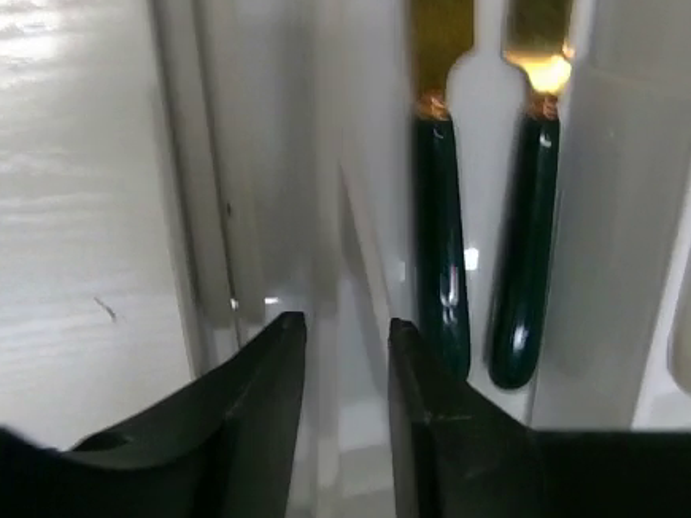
<question>Determine the distance from the point at <353, 56> to the point at <645, 194>.
[A] 7.3 cm
[B] 0.8 cm
[C] 3.5 cm
[D] 1.7 cm</question>
<answer>[A]</answer>
<question>Compute the depth of the point at <645, 194> in camera coordinates.
[A] 3.1 cm
[B] 6.6 cm
[C] 29.1 cm
[D] 13.8 cm</question>
<answer>[D]</answer>
<question>Which is nearer to us in this shot, the point at <353, 56> or the point at <274, 447>?
[A] the point at <353, 56>
[B] the point at <274, 447></question>
<answer>[B]</answer>
<question>Please tell me the depth of the point at <361, 24> as seen from the camera.
[A] 7.3 cm
[B] 13.5 cm
[C] 3.9 cm
[D] 25.3 cm</question>
<answer>[B]</answer>
<question>From where the camera stands, is the point at <386, 456> or the point at <550, 210> closer?
[A] the point at <550, 210>
[B] the point at <386, 456></question>
<answer>[A]</answer>
